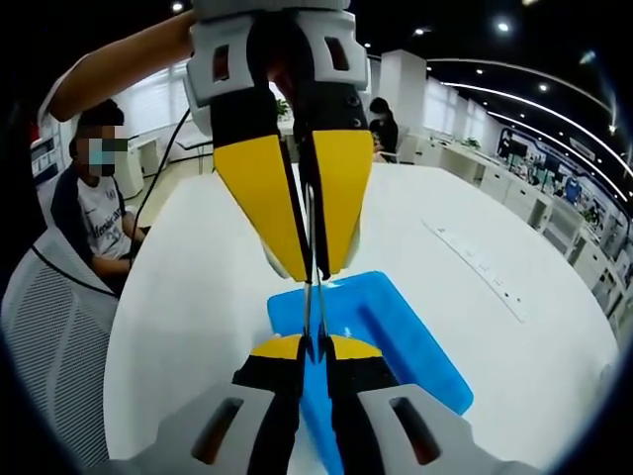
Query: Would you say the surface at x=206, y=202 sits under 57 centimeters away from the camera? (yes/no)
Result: yes
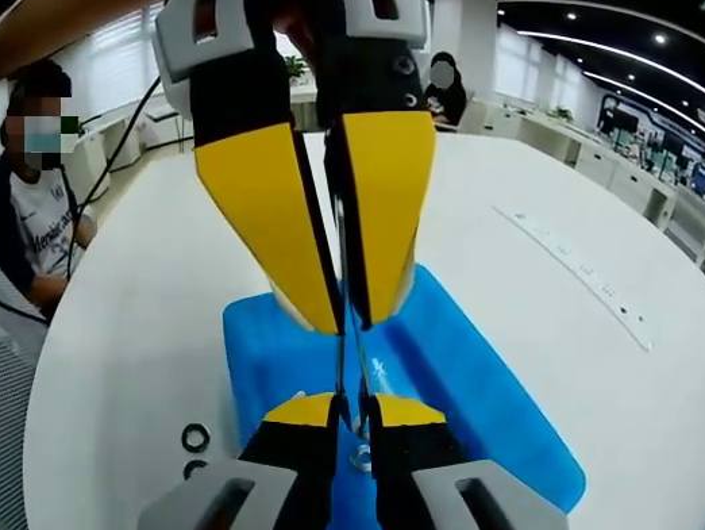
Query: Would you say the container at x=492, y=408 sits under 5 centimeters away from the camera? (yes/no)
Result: no
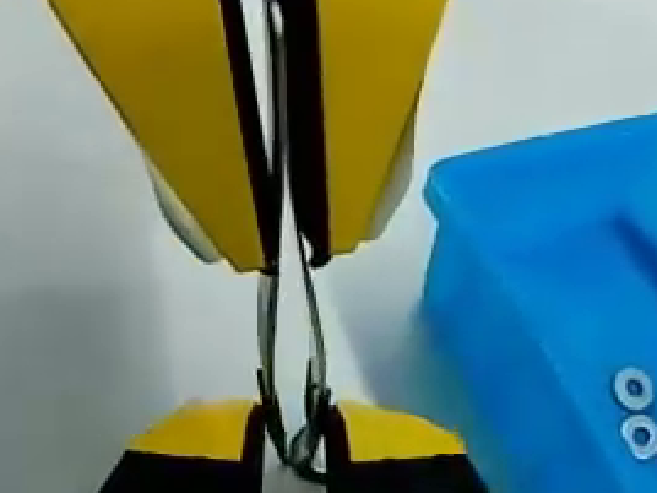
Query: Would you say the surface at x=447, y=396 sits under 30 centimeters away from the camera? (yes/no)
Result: yes
